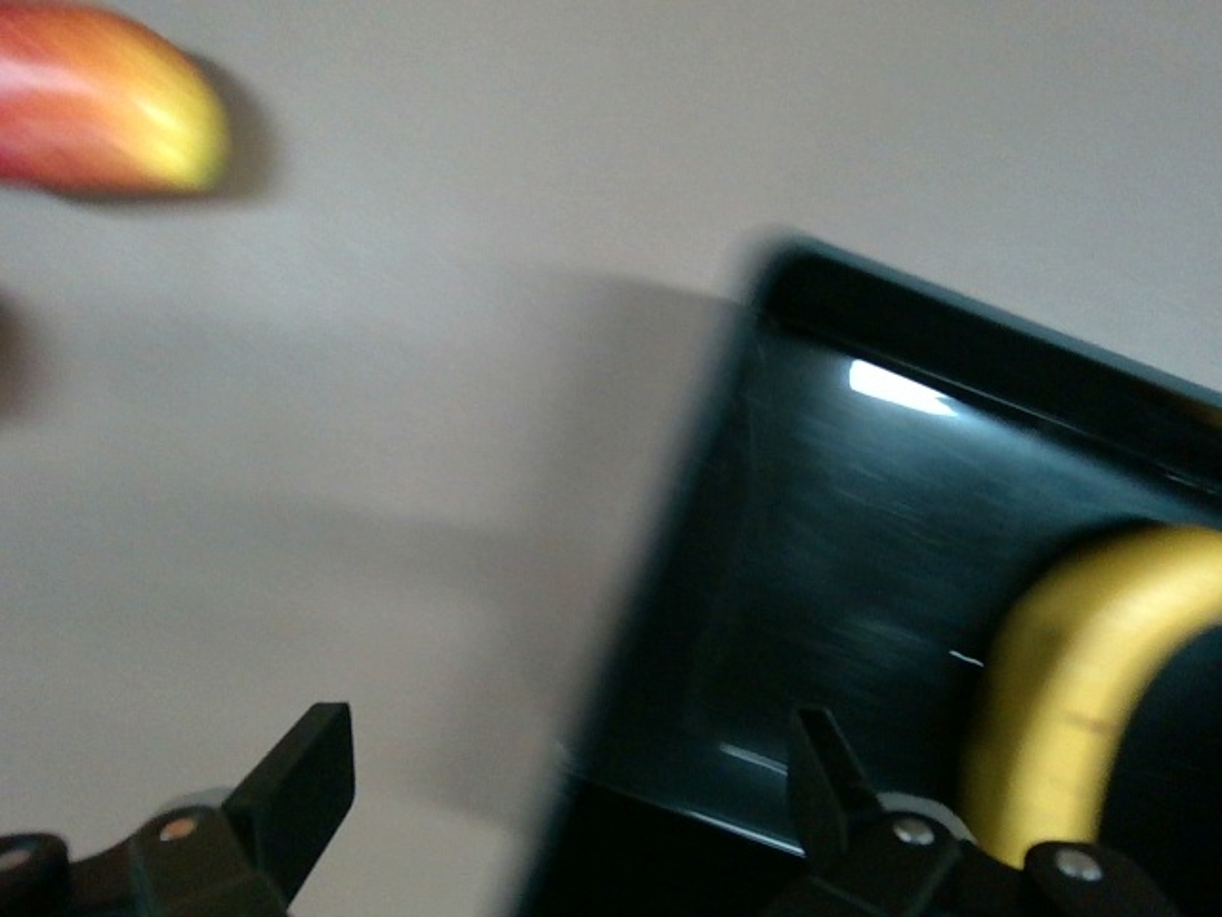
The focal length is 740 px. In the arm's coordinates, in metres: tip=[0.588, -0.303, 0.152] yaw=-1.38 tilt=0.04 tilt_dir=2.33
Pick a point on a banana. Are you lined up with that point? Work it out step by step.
Banana: at (1093, 631)
Spot straight below the gripper: (605, 571)
Offset right in the picture ~ 0.183 m
Offset up in the picture ~ -0.015 m
Picture right, in the arm's axes = (cos(yaw), sin(yaw)) = (cos(-1.38), sin(-1.38)) = (0.190, -0.982)
Picture up, in the arm's axes = (-sin(yaw), cos(yaw)) = (0.982, 0.190)
Move = offset right * picture right + offset up * picture up = 0.183 * (0.190, -0.982) + (-0.015) * (0.982, 0.190) = (0.020, -0.183) m
Goal = tip + move = (0.588, -0.303) + (0.020, -0.183) = (0.608, -0.486) m
Length of the move = sqrt(0.020**2 + (-0.183)**2) = 0.184 m
Lined up (within 0.02 m)? 0.184 >= 0.02, so no
